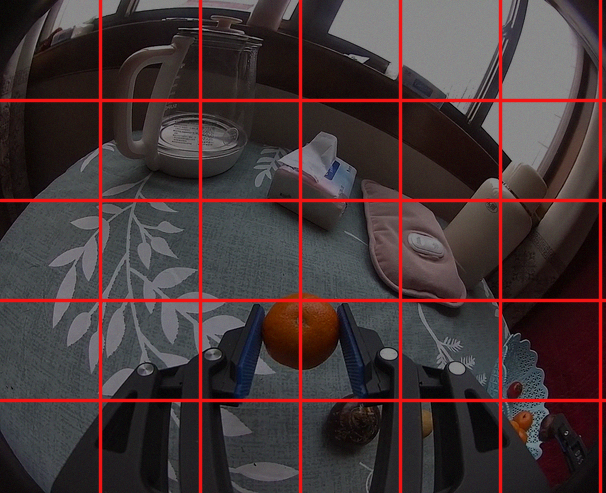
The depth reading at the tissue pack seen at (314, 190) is 26.1 cm.
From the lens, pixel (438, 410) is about 5.9 cm away.
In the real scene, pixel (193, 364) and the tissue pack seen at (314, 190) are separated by 22.8 cm, point to point.
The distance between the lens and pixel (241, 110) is 25.3 cm.
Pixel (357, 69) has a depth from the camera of 33.8 cm.
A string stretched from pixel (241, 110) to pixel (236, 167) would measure 8.8 cm.
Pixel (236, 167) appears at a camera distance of 31.6 cm.
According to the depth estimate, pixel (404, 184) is 51.0 cm from the camera.
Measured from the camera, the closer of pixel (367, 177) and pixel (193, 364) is pixel (193, 364).
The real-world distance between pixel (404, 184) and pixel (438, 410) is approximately 53.9 cm.
